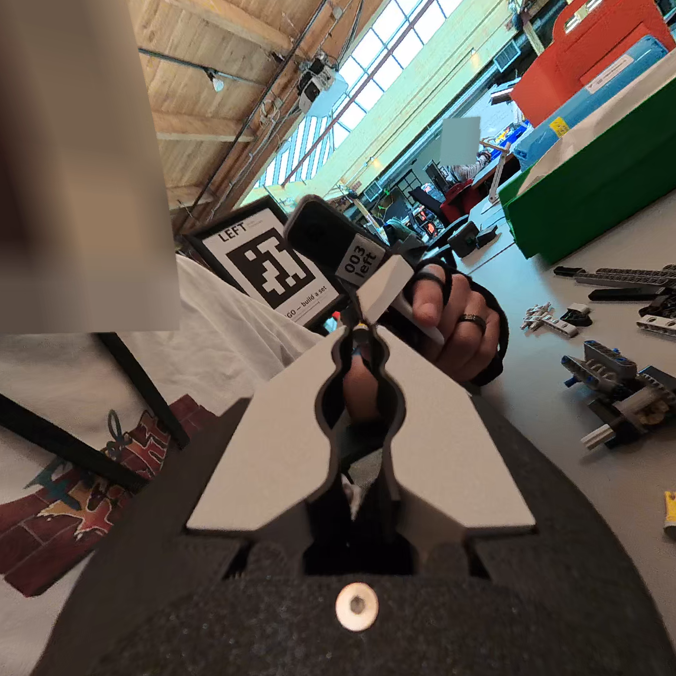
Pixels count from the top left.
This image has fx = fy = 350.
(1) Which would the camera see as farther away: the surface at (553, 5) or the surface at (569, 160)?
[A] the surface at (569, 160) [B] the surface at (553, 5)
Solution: [B]
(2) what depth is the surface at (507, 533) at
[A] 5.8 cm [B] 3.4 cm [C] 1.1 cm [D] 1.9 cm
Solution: [A]
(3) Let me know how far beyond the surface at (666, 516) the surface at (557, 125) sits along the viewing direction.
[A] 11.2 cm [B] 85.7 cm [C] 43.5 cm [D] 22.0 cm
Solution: [B]
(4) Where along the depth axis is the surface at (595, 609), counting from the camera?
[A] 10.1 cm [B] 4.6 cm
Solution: [B]
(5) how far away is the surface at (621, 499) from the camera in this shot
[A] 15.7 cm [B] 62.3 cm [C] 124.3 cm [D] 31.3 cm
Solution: [A]
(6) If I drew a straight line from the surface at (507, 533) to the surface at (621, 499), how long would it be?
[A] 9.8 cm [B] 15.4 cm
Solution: [B]
